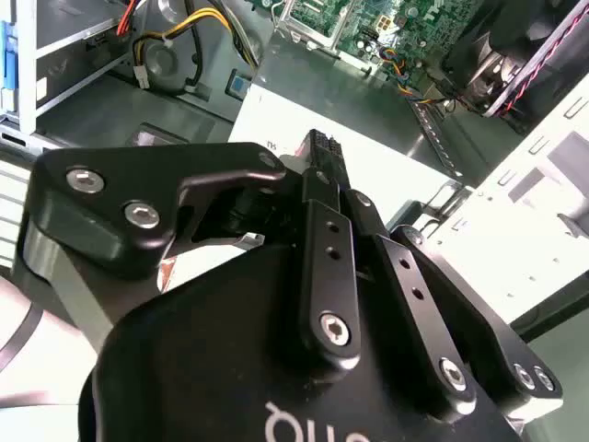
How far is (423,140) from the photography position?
0.252 m

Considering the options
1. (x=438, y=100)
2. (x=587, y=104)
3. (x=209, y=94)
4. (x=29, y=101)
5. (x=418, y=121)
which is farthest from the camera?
(x=209, y=94)

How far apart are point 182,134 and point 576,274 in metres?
0.525

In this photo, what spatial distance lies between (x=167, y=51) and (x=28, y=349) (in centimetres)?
34.2

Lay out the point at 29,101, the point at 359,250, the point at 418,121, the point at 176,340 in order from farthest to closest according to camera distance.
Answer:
the point at 418,121
the point at 29,101
the point at 359,250
the point at 176,340

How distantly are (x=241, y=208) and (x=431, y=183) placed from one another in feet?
0.481

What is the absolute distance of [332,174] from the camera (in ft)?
0.481

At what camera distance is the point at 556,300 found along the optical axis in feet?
5.591

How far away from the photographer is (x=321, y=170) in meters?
0.139

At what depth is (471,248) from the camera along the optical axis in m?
0.463

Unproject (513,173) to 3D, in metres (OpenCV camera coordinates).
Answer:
(0.121, -0.025, 0.197)

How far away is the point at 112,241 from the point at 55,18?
0.233 m

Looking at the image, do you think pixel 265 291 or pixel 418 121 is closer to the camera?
pixel 265 291

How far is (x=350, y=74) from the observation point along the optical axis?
29.8 cm

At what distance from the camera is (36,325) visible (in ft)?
1.302

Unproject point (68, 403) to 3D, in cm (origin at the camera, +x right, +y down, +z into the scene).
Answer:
(-25.3, 20.8, 40.8)

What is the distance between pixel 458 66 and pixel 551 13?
0.062 meters

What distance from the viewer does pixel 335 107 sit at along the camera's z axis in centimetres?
22.1

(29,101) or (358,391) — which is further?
(29,101)

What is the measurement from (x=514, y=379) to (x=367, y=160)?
14.8 cm

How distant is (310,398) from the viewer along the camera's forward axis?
0.064 metres

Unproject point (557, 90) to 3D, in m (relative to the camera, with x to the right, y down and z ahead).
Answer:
(0.131, -0.064, 0.179)

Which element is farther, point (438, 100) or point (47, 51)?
point (438, 100)
